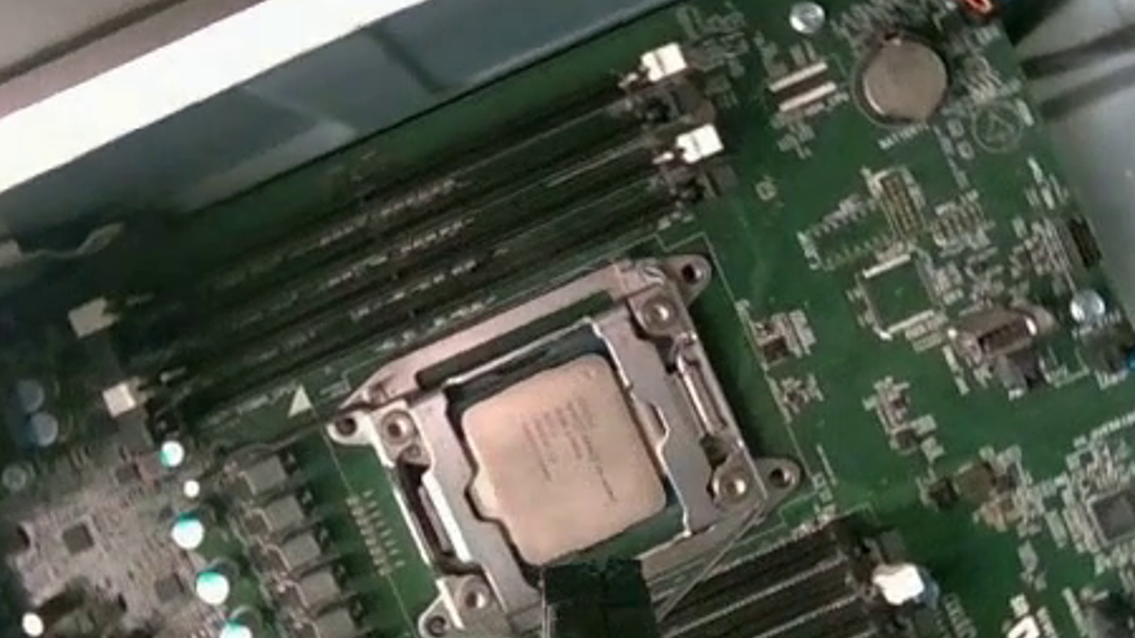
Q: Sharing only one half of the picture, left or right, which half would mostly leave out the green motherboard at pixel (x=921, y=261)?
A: left
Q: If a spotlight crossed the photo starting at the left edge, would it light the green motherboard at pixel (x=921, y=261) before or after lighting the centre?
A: after
